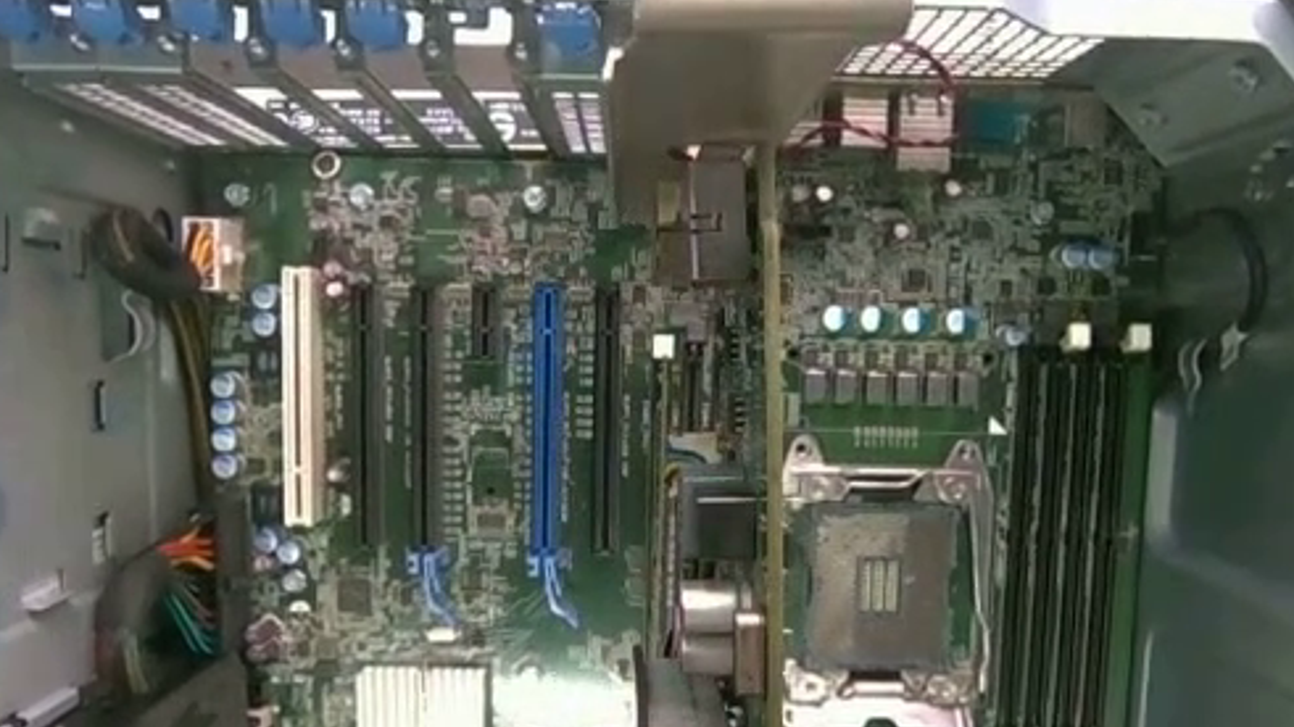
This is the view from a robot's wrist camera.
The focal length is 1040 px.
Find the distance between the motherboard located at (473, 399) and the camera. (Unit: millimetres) 353 mm.
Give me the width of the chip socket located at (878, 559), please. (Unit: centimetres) 4.8 cm.
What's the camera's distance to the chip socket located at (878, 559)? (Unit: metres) 0.358 m.
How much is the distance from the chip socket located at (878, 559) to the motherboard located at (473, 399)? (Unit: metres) 0.149 m.
